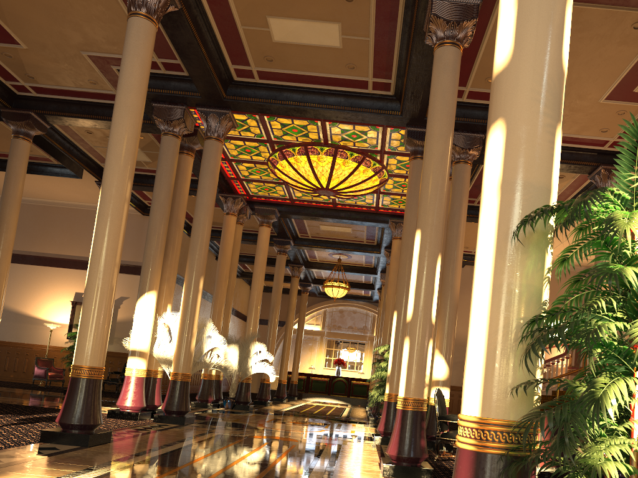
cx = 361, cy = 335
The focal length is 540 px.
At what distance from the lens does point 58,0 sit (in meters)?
8.00

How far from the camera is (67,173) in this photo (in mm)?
14862

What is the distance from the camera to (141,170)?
14.6 meters

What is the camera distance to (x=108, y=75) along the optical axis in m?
9.96

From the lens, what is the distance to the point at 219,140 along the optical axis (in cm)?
1026

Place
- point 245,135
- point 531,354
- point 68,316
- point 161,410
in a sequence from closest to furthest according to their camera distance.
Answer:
point 531,354 < point 161,410 < point 245,135 < point 68,316

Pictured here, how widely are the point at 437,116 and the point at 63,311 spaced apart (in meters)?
16.2

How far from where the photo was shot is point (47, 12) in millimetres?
8282

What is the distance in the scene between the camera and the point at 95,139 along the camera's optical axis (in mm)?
12872

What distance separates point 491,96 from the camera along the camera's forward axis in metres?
2.61

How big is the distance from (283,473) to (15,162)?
379 inches

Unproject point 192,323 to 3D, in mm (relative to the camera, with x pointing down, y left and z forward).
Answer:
(-222, 3103, 9947)

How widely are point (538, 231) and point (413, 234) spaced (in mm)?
7786

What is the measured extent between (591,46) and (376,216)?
8880 mm

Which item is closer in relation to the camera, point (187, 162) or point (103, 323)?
point (103, 323)

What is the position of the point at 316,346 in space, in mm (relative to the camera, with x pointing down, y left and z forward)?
(679, 2657, 31773)

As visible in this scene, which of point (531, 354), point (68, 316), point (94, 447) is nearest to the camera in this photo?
point (531, 354)

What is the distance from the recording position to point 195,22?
792 cm

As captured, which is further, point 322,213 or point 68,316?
point 68,316

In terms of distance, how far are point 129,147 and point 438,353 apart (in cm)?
599

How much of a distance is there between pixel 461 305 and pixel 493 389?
61.6ft

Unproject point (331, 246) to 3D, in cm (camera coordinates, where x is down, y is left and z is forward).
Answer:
(-330, 117, 2002)

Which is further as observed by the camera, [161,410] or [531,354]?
[161,410]
